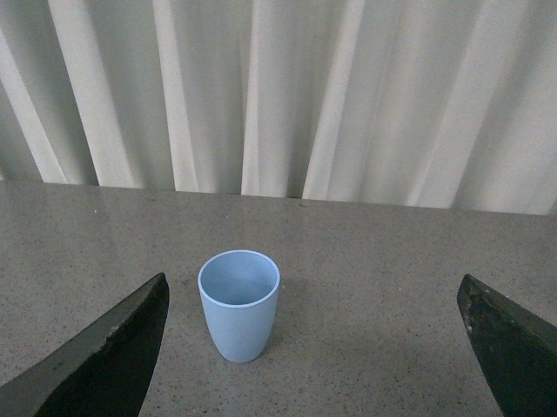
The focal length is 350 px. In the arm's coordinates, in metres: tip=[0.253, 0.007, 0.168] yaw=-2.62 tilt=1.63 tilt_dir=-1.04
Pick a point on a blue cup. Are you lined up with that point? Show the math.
Blue cup: pixel (238, 281)
Where the gripper would land if lowered straight down: below the picture
Error right in the picture ≈ -0.048 m
Error up in the picture ≈ 0.229 m
Picture right, in the arm's axes = (cos(yaw), sin(yaw)) = (cos(-2.62), sin(-2.62)) = (-0.867, -0.498)
Picture up, in the arm's axes = (-sin(yaw), cos(yaw)) = (0.498, -0.867)
Move = error right × picture right + error up × picture up = -0.048 × (-0.867, -0.498) + 0.229 × (0.498, -0.867) = (0.156, -0.175) m
Target = tip + move = (0.253, 0.007) + (0.156, -0.175) = (0.409, -0.168) m
Distance to move = √(0.156² + (-0.175)²) = 0.234 m
Lined up (within 0.02 m)? 0.234 ≥ 0.02, so no
